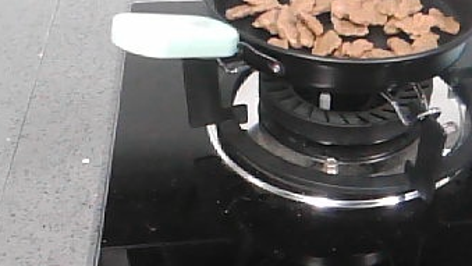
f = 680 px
Question: How far into the scene is the pale green handle located at (148, 35), counting from the camera? Roughly is fine.
Answer: 29 centimetres

Question: How much does the pale green handle located at (148, 35) measure along its longest side? Roughly is fine.
Answer: 6 centimetres

